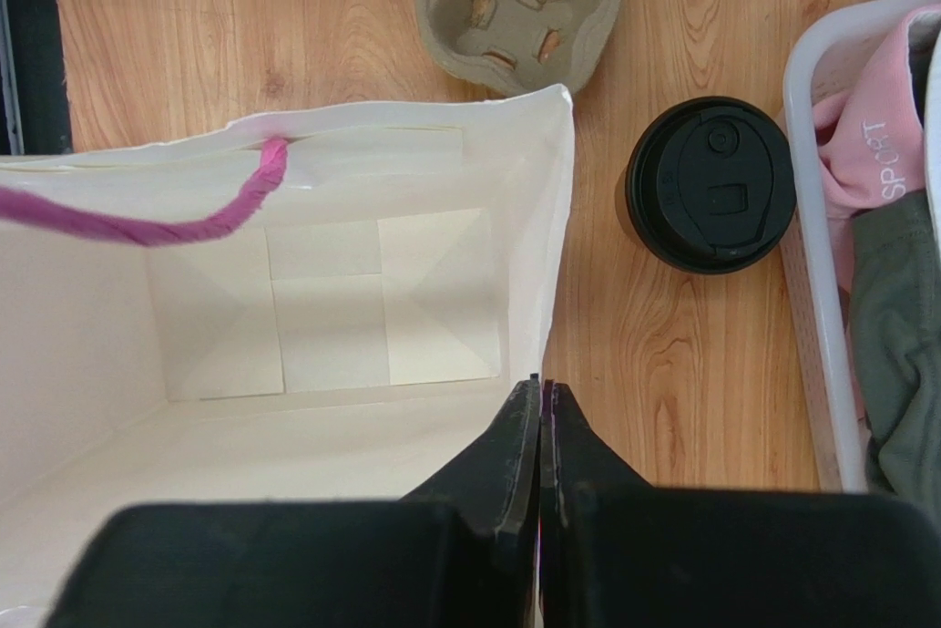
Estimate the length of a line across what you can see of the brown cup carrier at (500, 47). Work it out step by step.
True span ≈ 9.9 cm
Edge pixels: (426, 47), (603, 47)
Apparent span = 603 - 426 = 177 px
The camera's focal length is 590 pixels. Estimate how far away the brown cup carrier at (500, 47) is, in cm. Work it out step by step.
Distance = focal length × true span / apparent span = 590 × 9.9 / 177 = 33.0 cm
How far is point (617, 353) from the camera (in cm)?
39.6
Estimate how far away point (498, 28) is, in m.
0.363
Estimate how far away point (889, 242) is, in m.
0.285
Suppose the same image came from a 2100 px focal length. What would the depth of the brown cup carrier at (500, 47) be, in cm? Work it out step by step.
Distance = focal length × true span / apparent span = 2100 × 9.9 / 177 = 117.5 cm
